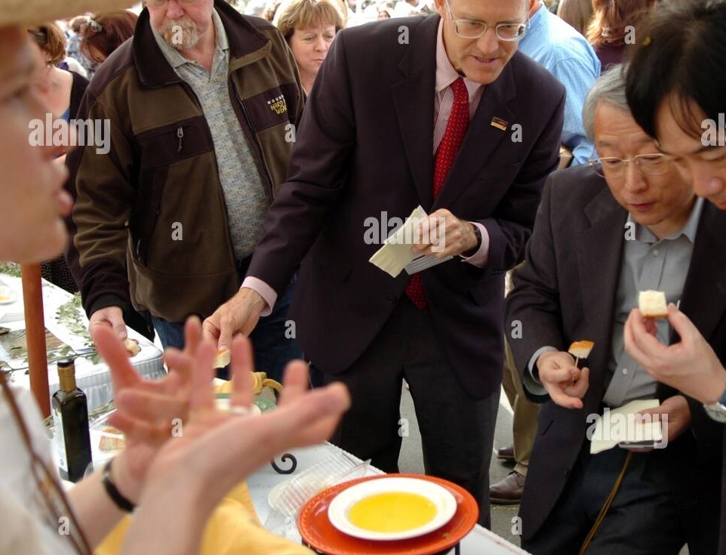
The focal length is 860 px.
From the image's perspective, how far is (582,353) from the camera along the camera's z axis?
2386mm

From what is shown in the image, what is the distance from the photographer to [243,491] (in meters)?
1.99

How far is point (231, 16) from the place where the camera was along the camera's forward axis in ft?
11.5

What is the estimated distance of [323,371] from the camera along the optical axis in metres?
3.12

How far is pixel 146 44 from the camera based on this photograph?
3.28 metres

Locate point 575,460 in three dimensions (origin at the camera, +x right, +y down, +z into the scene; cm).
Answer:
(62, 53, 247)

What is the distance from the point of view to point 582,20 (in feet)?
19.2

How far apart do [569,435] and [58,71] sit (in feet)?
8.38

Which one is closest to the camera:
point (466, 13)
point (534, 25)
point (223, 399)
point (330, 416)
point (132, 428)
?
point (330, 416)

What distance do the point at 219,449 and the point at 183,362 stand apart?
242mm

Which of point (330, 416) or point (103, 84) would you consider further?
point (103, 84)

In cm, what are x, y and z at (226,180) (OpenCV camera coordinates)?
(-53, -38, 338)

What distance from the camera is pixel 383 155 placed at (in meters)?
2.91

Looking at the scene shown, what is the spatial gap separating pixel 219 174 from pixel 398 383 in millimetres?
1073

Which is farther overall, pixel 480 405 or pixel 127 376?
pixel 480 405

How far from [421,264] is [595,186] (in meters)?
0.60

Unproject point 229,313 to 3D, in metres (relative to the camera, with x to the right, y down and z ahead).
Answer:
(-0.40, 0.11, 2.58)

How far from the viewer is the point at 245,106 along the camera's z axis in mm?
3391

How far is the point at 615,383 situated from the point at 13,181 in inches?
74.1

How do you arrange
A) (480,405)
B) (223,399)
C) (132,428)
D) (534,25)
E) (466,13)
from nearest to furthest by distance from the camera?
(132,428) < (223,399) < (466,13) < (480,405) < (534,25)

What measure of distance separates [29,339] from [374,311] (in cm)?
111

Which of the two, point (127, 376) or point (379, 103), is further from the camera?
point (379, 103)

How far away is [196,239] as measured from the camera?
3.37 m
